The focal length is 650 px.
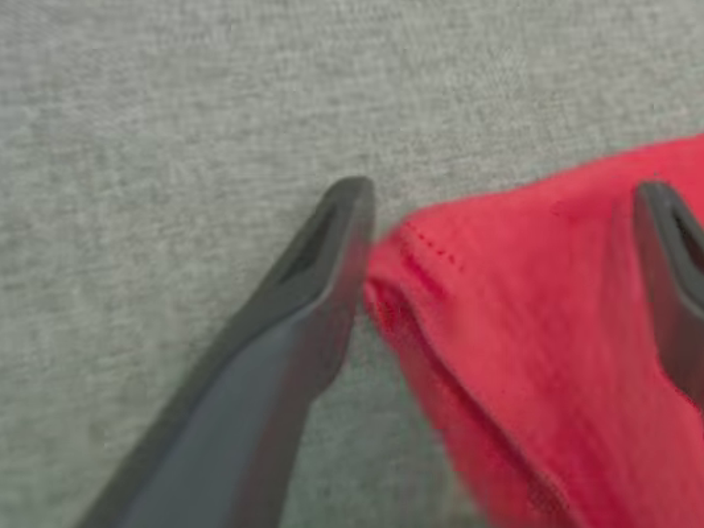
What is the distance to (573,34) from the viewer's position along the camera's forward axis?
115 mm

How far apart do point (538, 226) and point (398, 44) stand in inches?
1.60

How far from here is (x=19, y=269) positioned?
100 mm

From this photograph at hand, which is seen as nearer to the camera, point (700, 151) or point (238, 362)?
point (238, 362)

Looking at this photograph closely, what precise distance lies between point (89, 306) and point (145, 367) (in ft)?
0.04

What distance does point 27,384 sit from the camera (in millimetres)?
98

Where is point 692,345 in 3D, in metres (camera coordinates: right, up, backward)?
(0.041, -0.010, -0.075)

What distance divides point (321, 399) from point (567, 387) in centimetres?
3.8

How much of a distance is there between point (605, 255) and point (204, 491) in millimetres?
71

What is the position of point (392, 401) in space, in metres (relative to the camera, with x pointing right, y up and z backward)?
(0.007, -0.021, -0.103)

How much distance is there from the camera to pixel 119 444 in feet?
0.32

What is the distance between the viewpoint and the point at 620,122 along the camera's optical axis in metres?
0.11

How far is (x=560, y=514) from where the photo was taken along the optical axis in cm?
10.0

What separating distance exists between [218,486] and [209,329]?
0.04m

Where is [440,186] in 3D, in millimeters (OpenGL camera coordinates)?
(15, 13, -107)

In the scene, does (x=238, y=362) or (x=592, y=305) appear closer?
(x=238, y=362)

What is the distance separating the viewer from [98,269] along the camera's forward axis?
10.1 cm

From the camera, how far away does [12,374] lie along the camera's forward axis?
98 millimetres

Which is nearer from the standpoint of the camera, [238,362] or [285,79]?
[238,362]

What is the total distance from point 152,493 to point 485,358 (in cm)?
5.1

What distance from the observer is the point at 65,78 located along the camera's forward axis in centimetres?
10.4
